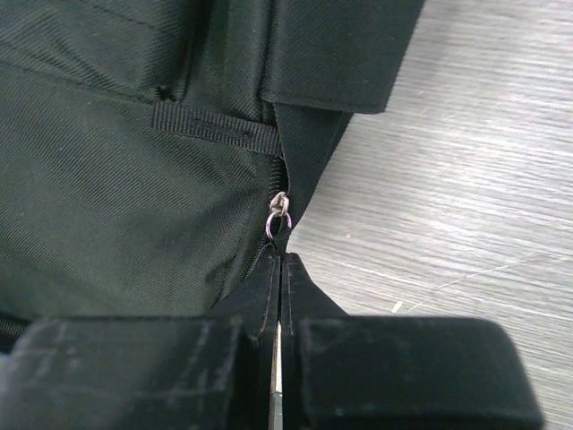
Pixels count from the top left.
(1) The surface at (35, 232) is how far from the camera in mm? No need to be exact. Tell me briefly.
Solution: Roughly 207 mm from the viewpoint.
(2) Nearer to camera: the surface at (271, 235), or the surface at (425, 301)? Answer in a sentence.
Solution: It's the surface at (271, 235).
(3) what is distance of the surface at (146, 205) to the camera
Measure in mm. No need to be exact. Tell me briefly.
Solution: 188 mm or so.
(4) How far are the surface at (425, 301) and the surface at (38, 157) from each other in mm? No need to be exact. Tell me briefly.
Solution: Roughly 233 mm.
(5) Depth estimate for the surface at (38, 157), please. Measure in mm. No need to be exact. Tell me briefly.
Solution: Looks like 190 mm.
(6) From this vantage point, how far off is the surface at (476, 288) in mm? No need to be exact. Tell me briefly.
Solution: 196 mm.
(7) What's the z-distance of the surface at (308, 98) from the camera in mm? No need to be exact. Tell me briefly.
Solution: 131 mm.
